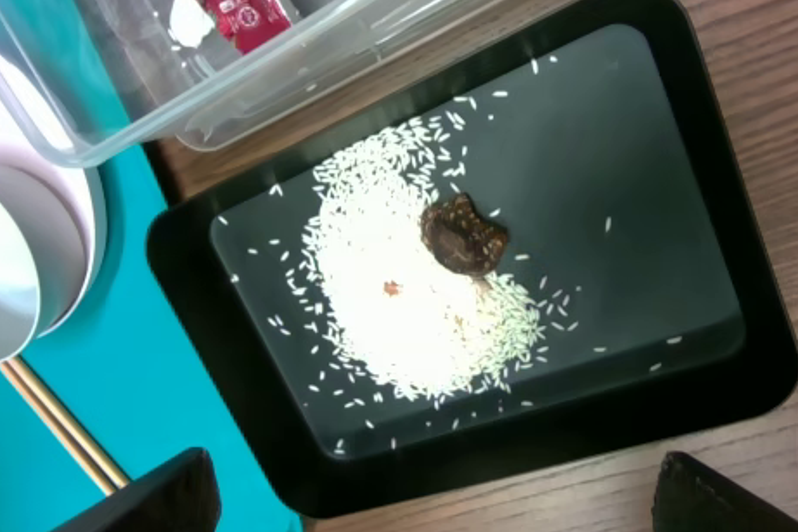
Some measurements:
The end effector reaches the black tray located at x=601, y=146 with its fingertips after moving 7.6 cm right, 1.8 cm up and 18.7 cm forward.
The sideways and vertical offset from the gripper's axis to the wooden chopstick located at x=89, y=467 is 24.3 cm left and 21.3 cm down.
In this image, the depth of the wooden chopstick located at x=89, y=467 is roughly 39.0 cm.
